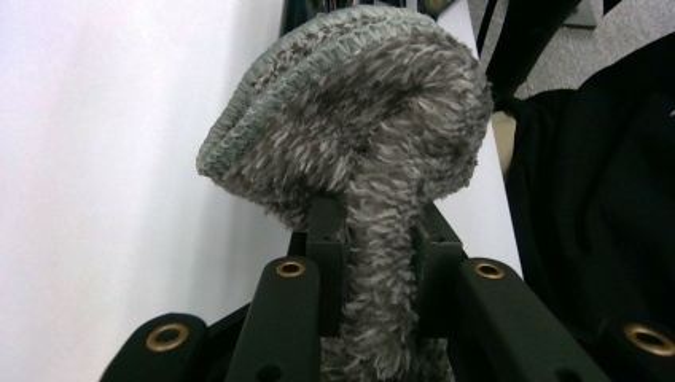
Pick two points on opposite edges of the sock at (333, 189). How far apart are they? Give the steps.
Physical size ≈ 6.0 cm
Endpoints: (198, 169), (424, 204)
Apparent size = √((424 − 198)² + (204 − 169)²) = 229 px
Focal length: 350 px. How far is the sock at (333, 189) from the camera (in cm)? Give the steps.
Distance from the camera = focal length × physical size / apparent size = 350 × 6.0 / 229 = 9.2 cm
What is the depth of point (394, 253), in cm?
8.2
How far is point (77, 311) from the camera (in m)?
0.188
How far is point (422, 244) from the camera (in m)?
0.078
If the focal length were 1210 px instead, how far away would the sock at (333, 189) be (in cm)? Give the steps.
Distance from the camera = focal length × physical size / apparent size = 1210 × 6.0 / 229 = 31.7 cm
